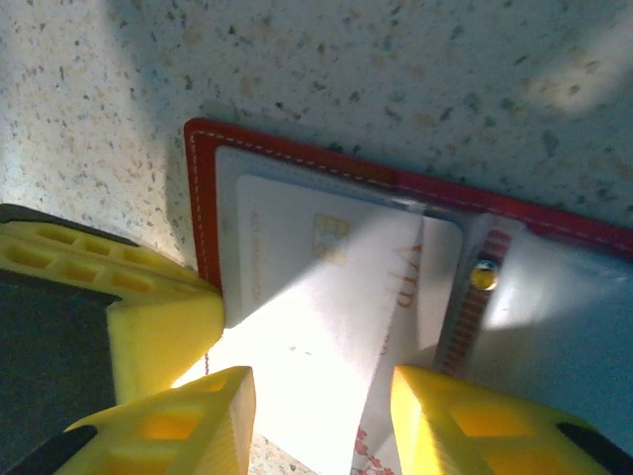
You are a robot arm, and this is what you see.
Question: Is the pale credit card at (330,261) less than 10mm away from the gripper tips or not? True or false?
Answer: false

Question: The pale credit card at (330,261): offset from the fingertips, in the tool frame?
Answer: right by 2mm, up by 28mm and forward by 10mm

